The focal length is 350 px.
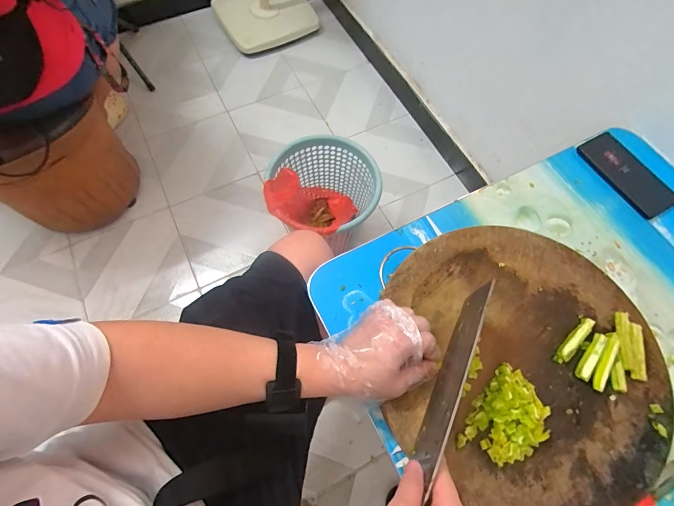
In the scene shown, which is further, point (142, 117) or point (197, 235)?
point (142, 117)

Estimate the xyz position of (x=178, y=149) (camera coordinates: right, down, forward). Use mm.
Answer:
(-564, -370, 1229)

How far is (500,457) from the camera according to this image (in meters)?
0.374

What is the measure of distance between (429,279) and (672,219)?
16.73 inches

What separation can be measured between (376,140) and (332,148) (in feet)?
1.219

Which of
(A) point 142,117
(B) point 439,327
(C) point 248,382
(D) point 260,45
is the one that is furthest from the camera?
(D) point 260,45

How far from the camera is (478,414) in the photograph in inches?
15.38

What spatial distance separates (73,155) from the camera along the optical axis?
2.752ft

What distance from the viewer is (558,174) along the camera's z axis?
0.582 meters

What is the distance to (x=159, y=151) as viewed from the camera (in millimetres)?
1221

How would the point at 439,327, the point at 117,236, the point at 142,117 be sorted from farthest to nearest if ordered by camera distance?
the point at 142,117
the point at 117,236
the point at 439,327

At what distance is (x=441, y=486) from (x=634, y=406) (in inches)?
11.07

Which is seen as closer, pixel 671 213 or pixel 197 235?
pixel 671 213

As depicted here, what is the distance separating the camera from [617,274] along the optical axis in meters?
0.516

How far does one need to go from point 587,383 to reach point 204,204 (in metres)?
1.048

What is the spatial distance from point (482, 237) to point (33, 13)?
2.887ft

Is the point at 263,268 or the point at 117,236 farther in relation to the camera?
the point at 117,236

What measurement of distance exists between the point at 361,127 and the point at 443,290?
0.916m

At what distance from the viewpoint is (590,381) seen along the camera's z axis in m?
0.403

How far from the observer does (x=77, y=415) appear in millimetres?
279

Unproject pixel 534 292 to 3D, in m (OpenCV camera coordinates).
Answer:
(0.257, 0.051, 0.451)

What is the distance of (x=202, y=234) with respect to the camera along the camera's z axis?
1.064 metres

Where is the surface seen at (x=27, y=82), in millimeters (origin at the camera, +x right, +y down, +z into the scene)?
(-592, -327, 661)
